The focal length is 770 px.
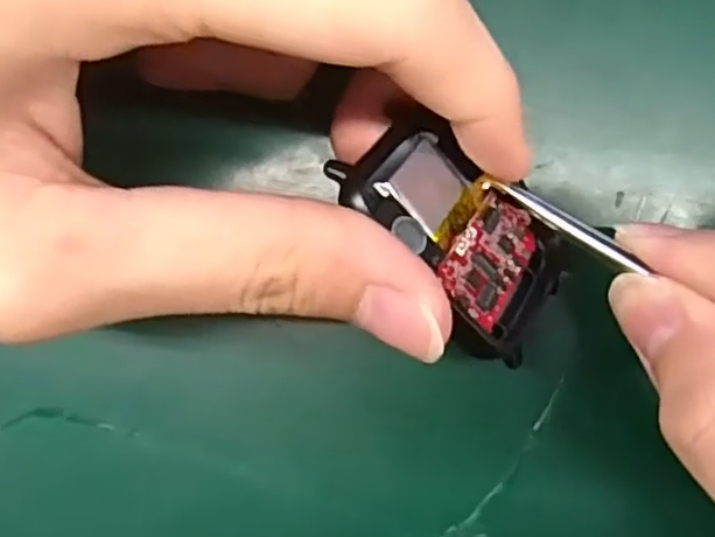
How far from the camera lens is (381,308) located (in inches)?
4.92

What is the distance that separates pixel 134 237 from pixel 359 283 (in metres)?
0.034

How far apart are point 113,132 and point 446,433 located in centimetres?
9.0

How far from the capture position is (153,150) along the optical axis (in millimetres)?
159

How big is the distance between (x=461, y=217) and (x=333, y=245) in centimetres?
3.4

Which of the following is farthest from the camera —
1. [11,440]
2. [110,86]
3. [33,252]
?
[11,440]

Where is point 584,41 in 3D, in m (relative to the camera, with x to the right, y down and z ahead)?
(0.049, -0.049, 0.159)

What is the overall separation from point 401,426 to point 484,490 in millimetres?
22

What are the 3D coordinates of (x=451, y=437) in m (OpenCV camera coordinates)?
(0.020, 0.036, 0.164)

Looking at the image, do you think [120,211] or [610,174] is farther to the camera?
[610,174]

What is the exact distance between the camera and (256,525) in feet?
0.536

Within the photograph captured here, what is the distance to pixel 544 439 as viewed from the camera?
0.159 metres

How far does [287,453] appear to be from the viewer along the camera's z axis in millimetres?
164

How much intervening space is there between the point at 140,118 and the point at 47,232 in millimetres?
45

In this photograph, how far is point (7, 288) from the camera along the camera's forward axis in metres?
0.114

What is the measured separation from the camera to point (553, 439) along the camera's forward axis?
0.522 feet

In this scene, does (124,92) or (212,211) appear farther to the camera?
(124,92)

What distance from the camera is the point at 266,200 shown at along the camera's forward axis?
0.124 m

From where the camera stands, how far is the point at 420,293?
0.123 meters

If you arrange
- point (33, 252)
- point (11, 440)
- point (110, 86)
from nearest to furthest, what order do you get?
1. point (33, 252)
2. point (110, 86)
3. point (11, 440)

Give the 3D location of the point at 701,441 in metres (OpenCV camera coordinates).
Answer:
(0.054, 0.027, 0.115)

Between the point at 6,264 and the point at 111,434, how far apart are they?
0.063m

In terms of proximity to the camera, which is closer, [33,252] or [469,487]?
[33,252]
